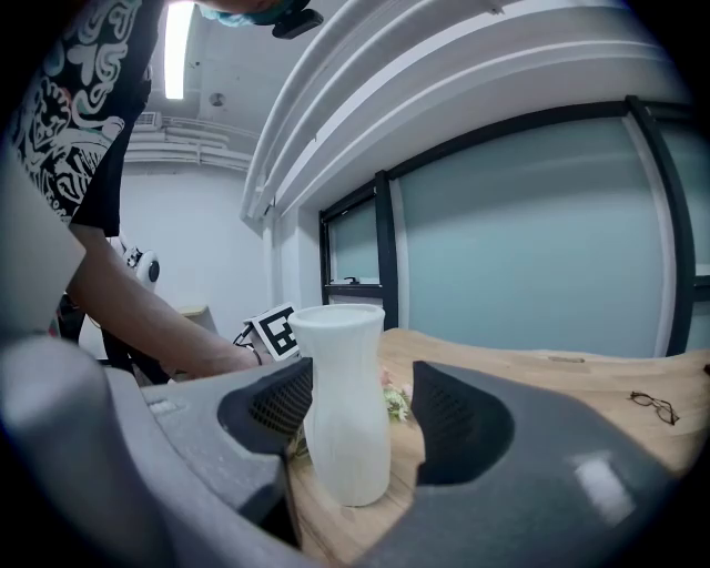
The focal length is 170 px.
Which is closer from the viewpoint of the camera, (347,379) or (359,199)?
(347,379)

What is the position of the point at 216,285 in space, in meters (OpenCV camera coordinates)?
(-1.979, 0.073, 1.984)

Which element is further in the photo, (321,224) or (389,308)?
(321,224)

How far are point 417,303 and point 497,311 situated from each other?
500mm

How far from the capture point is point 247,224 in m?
2.303

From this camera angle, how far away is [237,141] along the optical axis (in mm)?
1817

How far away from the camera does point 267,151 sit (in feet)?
3.386

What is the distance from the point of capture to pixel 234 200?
2132 millimetres

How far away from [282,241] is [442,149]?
2110 millimetres

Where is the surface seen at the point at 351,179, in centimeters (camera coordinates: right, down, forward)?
(-4.2, -83.5, 125.8)

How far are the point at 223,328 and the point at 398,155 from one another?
2.895 metres

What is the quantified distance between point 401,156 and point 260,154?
1088mm

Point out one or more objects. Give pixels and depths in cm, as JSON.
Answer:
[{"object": "vase", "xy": [342, 405], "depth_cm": 11.6}]

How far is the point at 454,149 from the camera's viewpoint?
78.5 centimetres

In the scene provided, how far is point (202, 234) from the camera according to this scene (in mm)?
1848

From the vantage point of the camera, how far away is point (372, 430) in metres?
0.120

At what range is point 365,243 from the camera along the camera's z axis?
4.792 ft

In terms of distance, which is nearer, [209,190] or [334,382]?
[334,382]
